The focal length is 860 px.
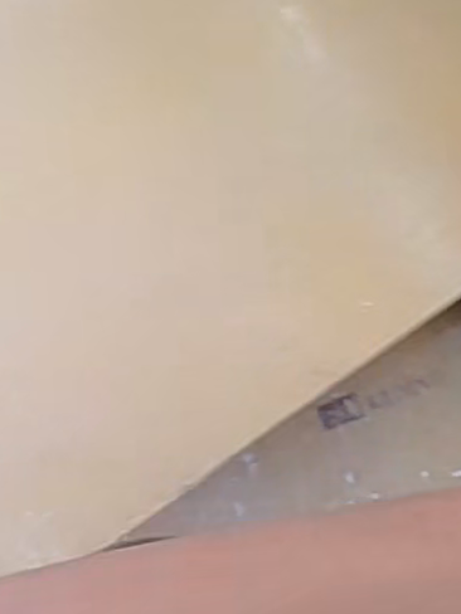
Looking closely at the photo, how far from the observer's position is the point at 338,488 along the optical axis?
59.8cm

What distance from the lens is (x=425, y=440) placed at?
60.2cm

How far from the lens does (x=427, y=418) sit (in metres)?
0.607

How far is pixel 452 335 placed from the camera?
2.058ft

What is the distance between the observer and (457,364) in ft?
2.031

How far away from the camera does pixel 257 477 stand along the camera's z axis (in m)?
0.608

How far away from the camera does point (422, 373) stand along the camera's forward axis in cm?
62.0

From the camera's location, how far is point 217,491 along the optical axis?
60.1 centimetres

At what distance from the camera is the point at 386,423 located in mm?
610
